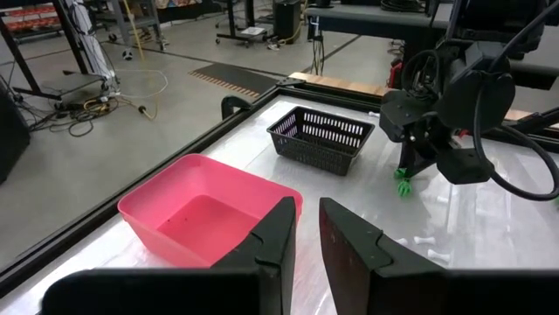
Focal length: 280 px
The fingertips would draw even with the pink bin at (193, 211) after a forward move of 25 centimetres.
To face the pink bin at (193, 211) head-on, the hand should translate 13 centimetres to the left and 15 centimetres down.
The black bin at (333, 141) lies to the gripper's right.
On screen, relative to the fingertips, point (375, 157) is higher.
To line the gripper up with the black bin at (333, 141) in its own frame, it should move 8 centimetres to the right and 9 centimetres down.
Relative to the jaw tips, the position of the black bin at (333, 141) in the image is higher.
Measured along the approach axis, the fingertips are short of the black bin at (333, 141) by 41 centimetres.
